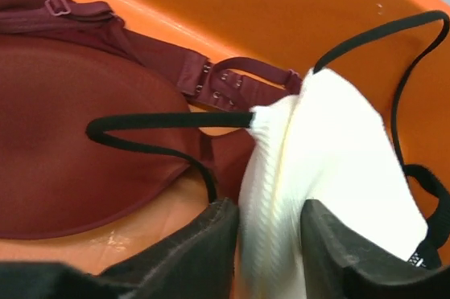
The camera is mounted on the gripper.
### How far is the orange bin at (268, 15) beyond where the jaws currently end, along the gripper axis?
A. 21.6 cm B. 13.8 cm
B.

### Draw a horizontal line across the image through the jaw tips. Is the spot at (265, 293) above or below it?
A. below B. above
A.

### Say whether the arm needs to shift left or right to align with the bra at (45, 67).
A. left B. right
A.

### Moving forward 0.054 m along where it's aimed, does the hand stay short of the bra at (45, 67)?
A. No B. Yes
B.

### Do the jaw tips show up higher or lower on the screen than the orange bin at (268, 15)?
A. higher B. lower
B.

